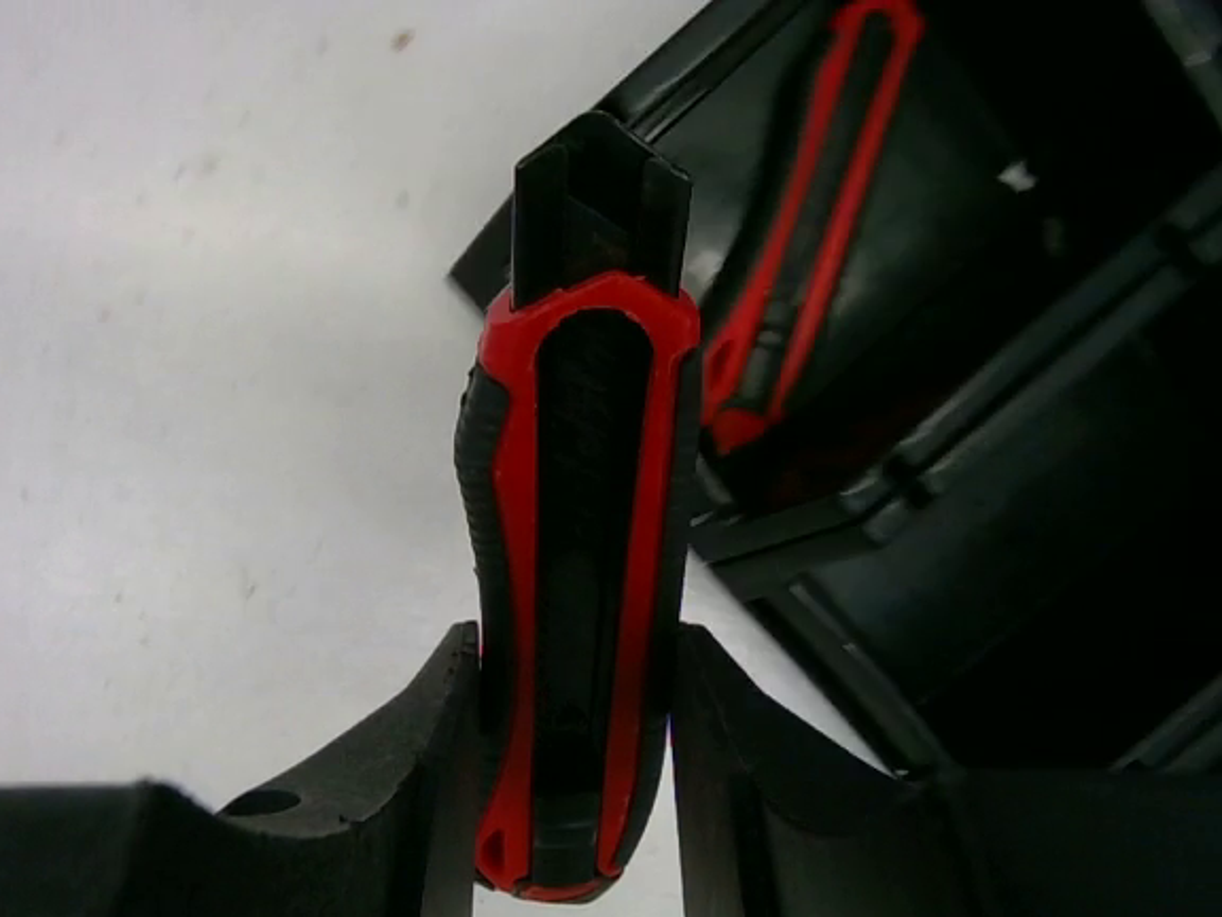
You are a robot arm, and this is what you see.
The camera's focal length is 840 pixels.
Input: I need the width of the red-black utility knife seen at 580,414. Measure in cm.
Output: 3.3 cm
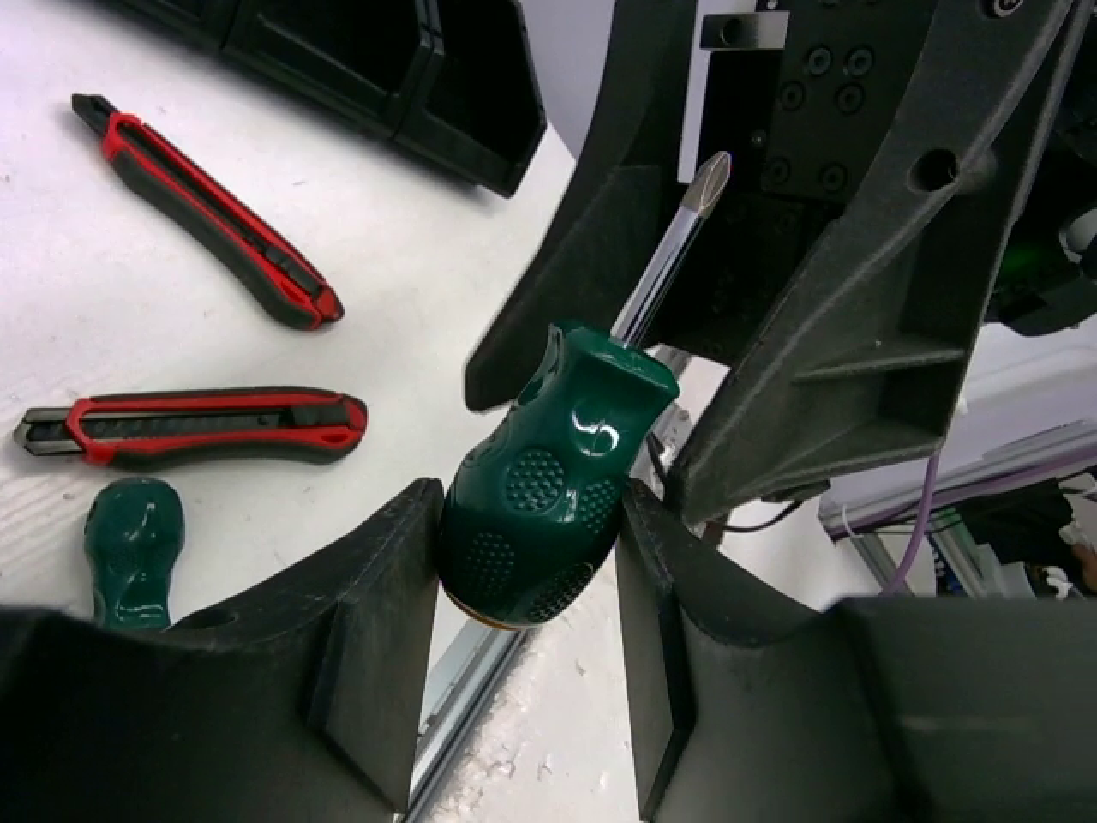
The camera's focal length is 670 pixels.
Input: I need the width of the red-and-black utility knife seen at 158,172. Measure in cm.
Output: 2.9 cm
